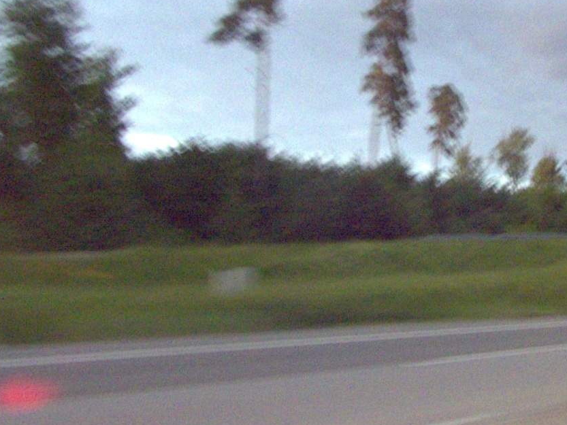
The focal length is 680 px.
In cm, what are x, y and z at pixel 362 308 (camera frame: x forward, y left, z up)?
(2361, -280, -326)

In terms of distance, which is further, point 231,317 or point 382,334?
point 231,317

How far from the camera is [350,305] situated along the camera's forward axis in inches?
921

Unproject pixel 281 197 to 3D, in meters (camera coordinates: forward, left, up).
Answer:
(61.64, 0.05, 1.24)

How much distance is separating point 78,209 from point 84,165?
276 centimetres

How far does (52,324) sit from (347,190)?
4378 centimetres

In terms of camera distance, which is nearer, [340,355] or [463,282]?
[340,355]

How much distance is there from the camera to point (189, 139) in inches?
2312

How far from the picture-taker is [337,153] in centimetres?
7331

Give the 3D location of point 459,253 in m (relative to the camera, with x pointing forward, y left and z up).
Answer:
(50.95, -13.56, -2.98)

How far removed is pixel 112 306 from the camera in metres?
19.5

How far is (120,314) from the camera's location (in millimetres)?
18135

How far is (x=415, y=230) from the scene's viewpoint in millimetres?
63514

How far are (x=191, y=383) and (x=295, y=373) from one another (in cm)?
165

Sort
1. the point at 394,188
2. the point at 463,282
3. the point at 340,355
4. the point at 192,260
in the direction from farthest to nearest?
the point at 394,188
the point at 192,260
the point at 463,282
the point at 340,355

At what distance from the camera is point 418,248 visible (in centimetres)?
4910

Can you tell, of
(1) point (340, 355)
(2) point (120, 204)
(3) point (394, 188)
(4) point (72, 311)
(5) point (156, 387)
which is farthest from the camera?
(3) point (394, 188)

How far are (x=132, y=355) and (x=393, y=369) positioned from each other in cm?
505

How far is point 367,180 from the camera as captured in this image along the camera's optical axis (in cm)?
5842

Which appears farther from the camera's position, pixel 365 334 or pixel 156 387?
pixel 365 334

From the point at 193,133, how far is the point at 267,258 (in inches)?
952

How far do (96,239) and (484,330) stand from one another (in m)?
34.9

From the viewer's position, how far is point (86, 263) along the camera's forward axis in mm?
35261
